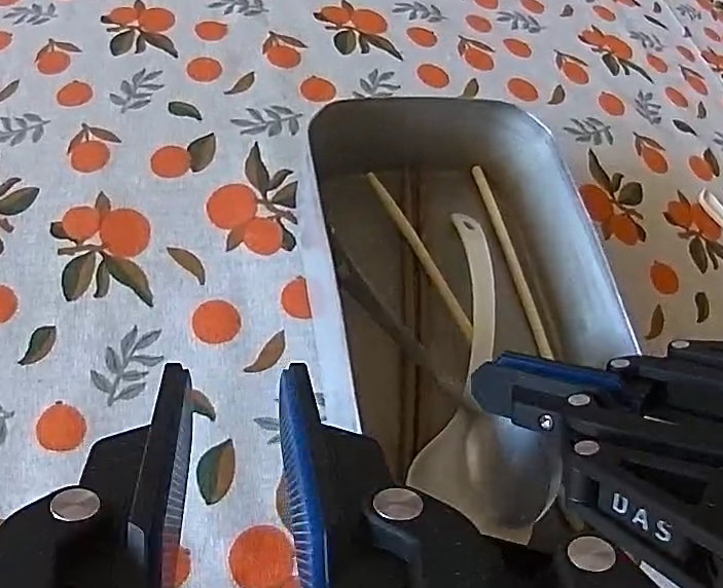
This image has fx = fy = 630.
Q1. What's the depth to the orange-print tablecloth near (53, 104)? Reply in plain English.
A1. Relative to the camera, the orange-print tablecloth near (53, 104) sits at a depth of 0.313 m.

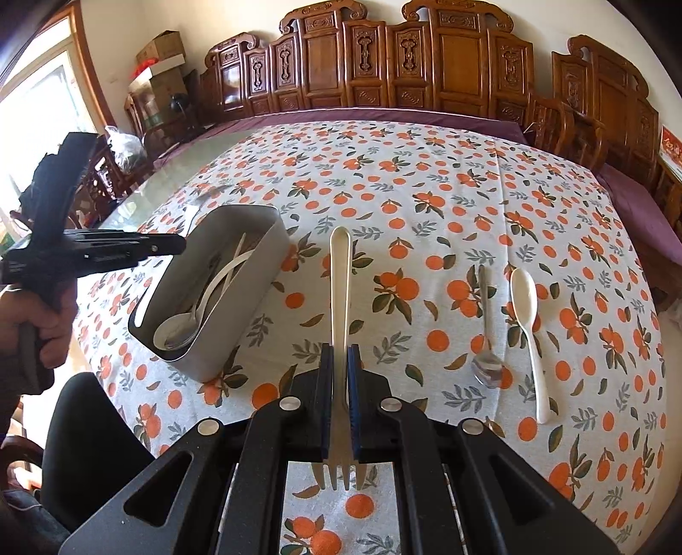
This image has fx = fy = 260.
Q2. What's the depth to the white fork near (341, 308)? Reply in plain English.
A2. Relative to the camera, the white fork near (341, 308) sits at a depth of 0.137 m.

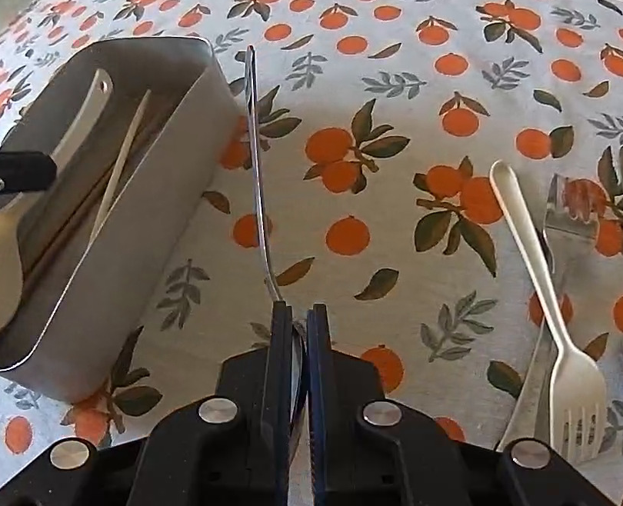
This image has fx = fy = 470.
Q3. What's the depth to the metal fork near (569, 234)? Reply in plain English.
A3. Relative to the camera, the metal fork near (569, 234) sits at a depth of 0.192 m.

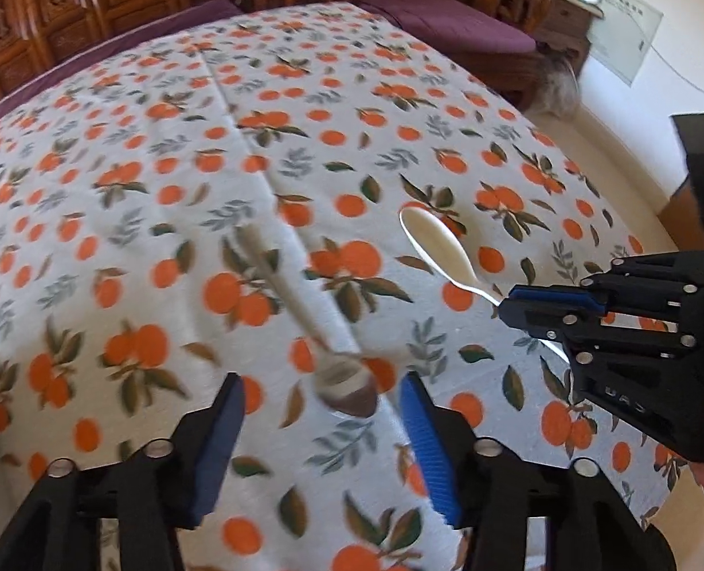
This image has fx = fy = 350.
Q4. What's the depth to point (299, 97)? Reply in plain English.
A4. Relative to the camera, point (299, 97) sits at a depth of 0.310 m.

